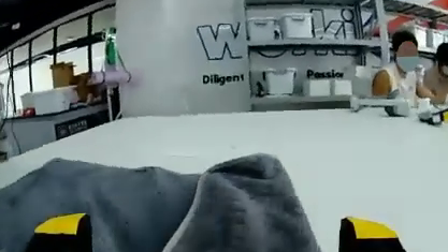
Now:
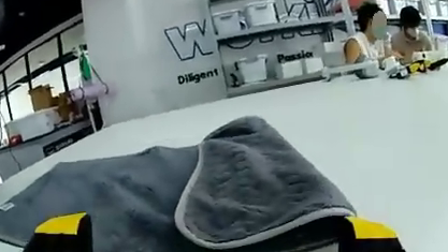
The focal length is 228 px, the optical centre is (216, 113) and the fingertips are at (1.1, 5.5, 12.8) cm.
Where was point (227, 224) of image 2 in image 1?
out of view
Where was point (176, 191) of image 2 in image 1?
[156, 244]
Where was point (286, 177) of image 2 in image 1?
out of view
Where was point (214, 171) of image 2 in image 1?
[203, 229]
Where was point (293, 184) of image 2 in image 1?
out of view
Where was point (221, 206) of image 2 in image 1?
out of view
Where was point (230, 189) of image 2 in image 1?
out of view
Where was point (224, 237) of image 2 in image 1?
out of view
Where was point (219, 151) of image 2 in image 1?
[218, 197]
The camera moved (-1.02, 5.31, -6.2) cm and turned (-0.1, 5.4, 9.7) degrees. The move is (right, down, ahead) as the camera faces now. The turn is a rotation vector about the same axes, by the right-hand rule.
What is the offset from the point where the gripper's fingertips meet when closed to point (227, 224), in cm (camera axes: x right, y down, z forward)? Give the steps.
Match in image 1: out of view, so can't triangulate
Estimated depth ≈ 17.2 cm
Right of the camera ≈ 0.9 cm
Down from the camera ≈ 9.3 cm
Offset = (right, down, depth) - fingertips = (0.9, 9.3, 17.2) - (1.1, 5.5, 12.8) = (-0.2, 3.8, 4.4) cm
Between the fingers? no
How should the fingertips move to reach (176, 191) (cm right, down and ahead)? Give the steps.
Match in image 1: (156, 244)
Lens distortion: too large to triangulate
Estimated depth ≈ 26.9 cm
Right of the camera ≈ -5.0 cm
Down from the camera ≈ 9.8 cm
Offset = (right, down, depth) - fingertips = (-5.0, 9.8, 26.9) - (1.1, 5.5, 12.8) = (-6.1, 4.3, 14.1) cm
Between the fingers? no
